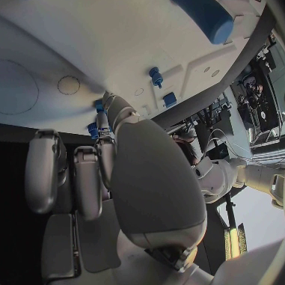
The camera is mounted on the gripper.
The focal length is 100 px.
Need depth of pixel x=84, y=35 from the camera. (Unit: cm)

Approximately 4.0 cm.

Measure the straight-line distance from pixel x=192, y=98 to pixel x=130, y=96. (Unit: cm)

Roughly 24.9 cm.

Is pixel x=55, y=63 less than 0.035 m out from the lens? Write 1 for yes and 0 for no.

0

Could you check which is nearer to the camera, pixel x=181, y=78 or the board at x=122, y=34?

The nearer one is the board at x=122, y=34.

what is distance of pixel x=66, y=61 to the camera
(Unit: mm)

I'd estimate 56 mm.

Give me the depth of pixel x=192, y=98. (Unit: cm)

Somewhere near 30.4 cm.

